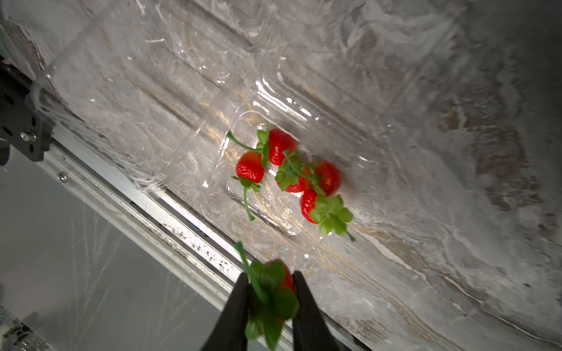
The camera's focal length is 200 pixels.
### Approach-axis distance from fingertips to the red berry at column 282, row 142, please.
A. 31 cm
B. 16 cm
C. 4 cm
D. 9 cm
D

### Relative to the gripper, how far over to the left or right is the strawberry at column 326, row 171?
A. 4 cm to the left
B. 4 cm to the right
B

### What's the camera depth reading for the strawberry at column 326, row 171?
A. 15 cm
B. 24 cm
A

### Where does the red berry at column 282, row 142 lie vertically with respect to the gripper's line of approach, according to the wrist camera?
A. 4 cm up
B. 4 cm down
A

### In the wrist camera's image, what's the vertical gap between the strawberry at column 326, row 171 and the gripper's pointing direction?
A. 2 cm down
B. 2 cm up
B

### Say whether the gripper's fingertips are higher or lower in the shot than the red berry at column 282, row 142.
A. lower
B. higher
A

